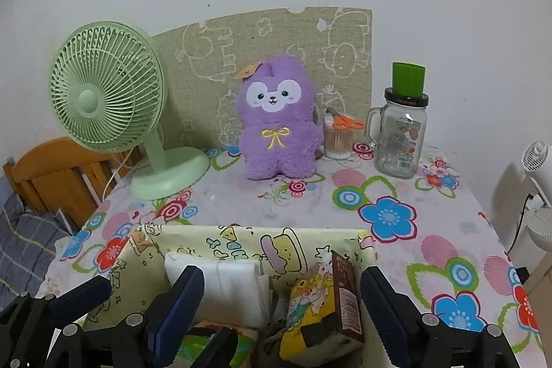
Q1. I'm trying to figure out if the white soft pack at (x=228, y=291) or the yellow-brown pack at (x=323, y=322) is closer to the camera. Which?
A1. the yellow-brown pack

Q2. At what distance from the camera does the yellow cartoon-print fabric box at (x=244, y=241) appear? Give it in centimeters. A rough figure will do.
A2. 18 cm

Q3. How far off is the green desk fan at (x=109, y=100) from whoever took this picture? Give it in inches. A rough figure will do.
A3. 10 in

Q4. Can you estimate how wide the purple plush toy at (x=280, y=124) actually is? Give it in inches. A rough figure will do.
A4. 5 in

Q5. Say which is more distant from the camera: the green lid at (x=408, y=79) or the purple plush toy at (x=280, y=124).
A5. the purple plush toy

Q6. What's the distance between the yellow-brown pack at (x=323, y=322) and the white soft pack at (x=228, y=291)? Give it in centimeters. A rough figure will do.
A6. 9 cm

